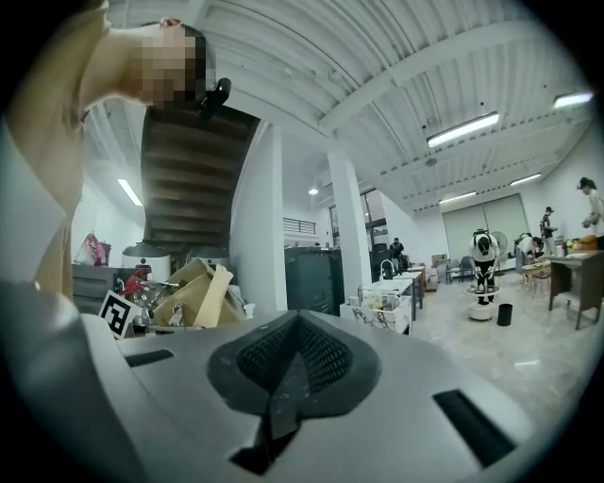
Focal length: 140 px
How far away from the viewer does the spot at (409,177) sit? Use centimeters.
~284.5 centimeters
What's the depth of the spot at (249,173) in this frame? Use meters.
~1.802 meters
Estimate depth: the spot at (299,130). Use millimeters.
~1467 millimeters
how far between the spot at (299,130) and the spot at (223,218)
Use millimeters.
~1774 millimeters
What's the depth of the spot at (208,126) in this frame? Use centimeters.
~123.1 centimeters
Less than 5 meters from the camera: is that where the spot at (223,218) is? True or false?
true
